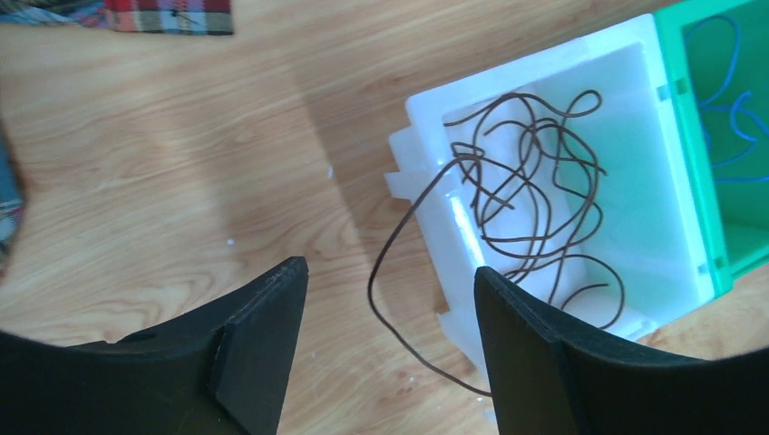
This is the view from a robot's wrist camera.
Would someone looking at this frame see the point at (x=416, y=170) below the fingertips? No.
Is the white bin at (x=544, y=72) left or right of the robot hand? Right!
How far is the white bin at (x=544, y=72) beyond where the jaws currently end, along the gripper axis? 67 mm or so.
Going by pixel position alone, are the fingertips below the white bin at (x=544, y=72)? Yes.
